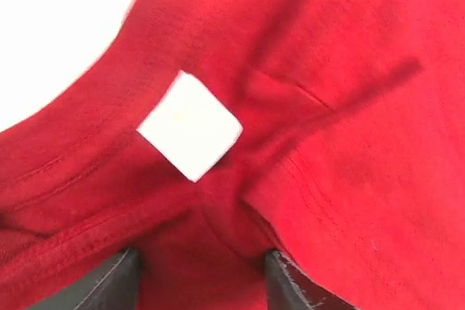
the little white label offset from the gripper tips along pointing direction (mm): 20
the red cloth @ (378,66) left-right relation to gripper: right
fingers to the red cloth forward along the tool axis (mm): 37
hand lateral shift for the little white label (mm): left by 2
